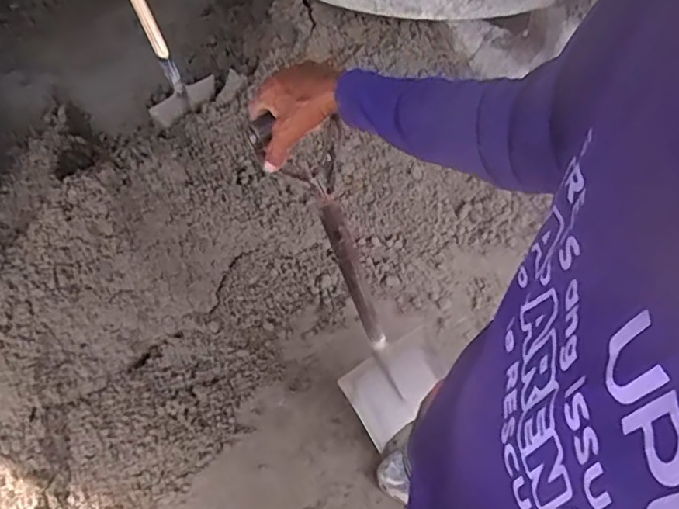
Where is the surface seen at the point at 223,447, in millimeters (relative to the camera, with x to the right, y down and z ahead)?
(-279, 465, 1386)

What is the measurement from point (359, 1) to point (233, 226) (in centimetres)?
70.8

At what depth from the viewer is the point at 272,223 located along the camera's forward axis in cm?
161.9

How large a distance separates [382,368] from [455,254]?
22.21 inches

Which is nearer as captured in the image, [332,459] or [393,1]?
[332,459]

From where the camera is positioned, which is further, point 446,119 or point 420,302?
point 420,302

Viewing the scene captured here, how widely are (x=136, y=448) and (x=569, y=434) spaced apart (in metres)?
1.25

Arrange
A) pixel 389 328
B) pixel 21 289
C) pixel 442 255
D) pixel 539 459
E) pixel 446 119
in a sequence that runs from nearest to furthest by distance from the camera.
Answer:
pixel 539 459, pixel 446 119, pixel 21 289, pixel 389 328, pixel 442 255

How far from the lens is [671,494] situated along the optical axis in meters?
0.20

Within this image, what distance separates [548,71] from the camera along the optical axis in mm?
491

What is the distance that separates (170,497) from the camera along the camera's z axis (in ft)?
4.34

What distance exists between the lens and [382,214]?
5.661ft

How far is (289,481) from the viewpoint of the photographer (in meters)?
1.34

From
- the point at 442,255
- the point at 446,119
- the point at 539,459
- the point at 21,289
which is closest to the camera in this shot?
the point at 539,459

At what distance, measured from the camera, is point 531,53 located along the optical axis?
158.4 cm

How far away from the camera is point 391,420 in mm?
1350

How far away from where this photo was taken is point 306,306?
5.259 feet

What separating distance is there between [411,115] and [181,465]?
42.98 inches

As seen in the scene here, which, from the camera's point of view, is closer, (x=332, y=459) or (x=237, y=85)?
(x=332, y=459)

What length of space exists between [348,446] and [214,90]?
112.0 centimetres

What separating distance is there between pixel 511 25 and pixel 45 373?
4.862 ft

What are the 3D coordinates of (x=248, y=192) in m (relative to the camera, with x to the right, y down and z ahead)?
(-0.257, -0.177, 1.630)

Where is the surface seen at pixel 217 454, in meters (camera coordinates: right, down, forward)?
(-0.292, 0.478, 1.377)
